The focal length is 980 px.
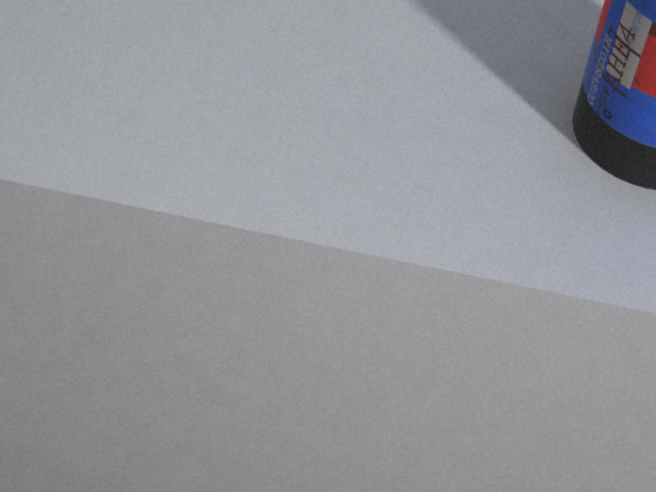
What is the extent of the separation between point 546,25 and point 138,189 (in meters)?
0.139

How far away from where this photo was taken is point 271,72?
0.293 meters

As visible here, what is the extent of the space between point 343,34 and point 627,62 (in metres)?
0.095

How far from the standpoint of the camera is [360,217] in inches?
10.15

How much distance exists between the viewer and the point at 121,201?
26.1 centimetres

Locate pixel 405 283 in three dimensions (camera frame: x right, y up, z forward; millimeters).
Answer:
(20, -10, 256)

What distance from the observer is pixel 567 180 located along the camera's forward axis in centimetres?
26.7

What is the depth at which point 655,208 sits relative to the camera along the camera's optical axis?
0.261 m

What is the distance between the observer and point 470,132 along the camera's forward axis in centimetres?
27.8

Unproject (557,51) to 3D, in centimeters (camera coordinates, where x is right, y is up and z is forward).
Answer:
(7.0, 6.0, 30.1)

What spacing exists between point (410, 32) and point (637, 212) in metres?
0.093

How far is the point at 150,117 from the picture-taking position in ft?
0.922

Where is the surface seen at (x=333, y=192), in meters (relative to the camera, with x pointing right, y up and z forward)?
(0.002, 0.015, 0.263)

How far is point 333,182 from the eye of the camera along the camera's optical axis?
0.266 meters

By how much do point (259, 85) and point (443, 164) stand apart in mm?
61

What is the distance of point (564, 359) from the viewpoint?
0.865ft
